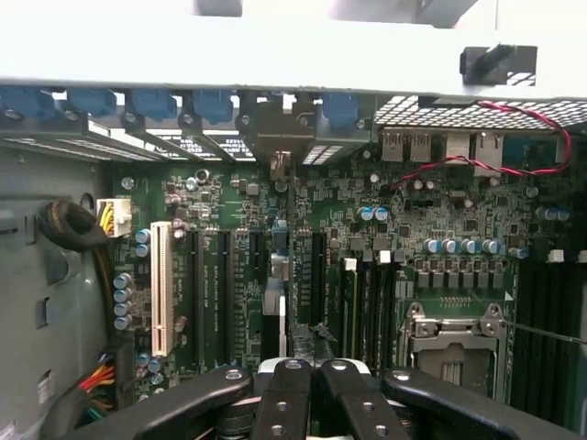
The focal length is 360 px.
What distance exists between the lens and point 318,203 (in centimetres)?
24.0

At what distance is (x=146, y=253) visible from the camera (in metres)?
0.232

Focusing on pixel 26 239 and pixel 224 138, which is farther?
pixel 26 239

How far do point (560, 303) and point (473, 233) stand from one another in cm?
8.0

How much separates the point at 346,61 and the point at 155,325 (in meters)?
0.202

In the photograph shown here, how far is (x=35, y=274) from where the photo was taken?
6.85 inches

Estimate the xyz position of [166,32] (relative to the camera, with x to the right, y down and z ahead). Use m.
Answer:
(-0.030, -0.046, 0.085)

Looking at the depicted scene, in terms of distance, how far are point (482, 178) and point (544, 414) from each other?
17.4cm

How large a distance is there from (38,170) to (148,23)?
0.421 ft

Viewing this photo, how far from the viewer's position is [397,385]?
9.7 centimetres

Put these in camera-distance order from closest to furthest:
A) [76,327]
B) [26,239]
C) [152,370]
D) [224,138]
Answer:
[224,138], [26,239], [76,327], [152,370]

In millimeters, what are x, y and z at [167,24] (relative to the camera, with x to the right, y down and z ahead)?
(-30, -48, 85)

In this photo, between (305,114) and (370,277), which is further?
(370,277)

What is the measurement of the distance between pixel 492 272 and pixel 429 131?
0.356 feet

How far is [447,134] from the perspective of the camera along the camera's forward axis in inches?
8.26

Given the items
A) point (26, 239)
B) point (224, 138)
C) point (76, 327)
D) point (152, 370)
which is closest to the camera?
point (224, 138)

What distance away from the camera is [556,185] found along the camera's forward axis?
24.4 centimetres

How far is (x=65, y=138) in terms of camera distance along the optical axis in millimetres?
137

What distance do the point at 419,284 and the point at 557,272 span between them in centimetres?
9.6

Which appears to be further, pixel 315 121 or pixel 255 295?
pixel 255 295

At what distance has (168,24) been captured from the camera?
0.085 metres

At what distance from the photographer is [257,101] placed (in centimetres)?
12.6

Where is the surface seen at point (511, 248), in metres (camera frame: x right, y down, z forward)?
(0.150, 0.017, 0.246)
